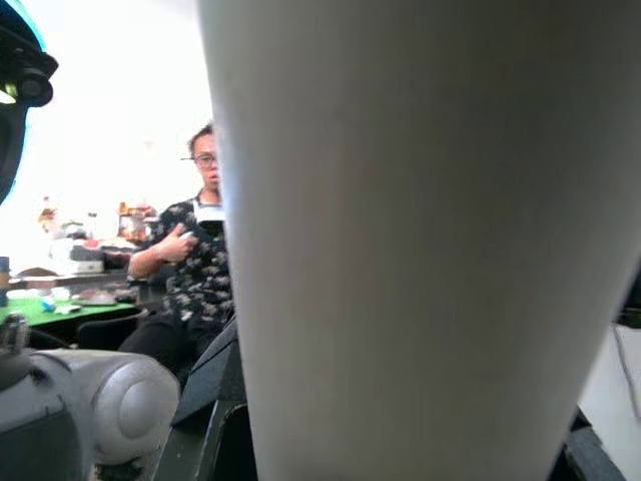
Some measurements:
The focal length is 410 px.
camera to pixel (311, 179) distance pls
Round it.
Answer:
Around 0.04 m.
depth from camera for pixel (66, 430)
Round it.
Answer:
Around 0.23 m.
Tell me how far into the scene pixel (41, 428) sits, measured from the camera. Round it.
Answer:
Around 0.22 m.
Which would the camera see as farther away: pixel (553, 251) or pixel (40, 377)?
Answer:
Pixel (40, 377).
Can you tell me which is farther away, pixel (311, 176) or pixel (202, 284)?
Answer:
Pixel (202, 284).
